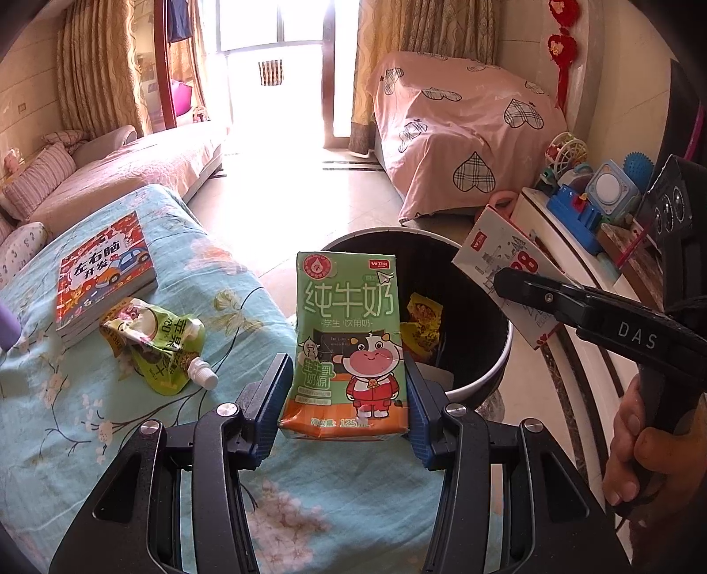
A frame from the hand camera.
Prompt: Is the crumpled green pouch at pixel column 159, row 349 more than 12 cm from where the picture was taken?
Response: yes

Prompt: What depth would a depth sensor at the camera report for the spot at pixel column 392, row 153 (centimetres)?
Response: approx. 117.4 cm

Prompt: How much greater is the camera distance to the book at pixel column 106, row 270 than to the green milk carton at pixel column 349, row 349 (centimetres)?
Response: approx. 14.2 cm

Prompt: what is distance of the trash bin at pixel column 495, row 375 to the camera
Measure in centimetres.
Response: approx. 18.9 cm

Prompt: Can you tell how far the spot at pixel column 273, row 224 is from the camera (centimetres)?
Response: approx. 121.7 cm

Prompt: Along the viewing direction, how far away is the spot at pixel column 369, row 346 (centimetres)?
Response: approx. 10.5 cm

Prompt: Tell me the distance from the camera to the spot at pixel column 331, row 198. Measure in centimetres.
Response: approx. 140.3 cm

